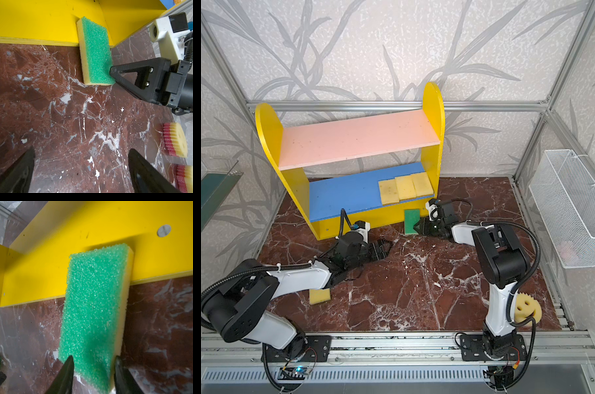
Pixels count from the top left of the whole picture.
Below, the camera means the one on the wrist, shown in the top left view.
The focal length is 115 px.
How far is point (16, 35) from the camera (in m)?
0.148
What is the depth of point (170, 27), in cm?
19.0
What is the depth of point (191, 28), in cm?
18.9
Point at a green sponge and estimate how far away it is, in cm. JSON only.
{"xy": [94, 53], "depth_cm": 21.2}
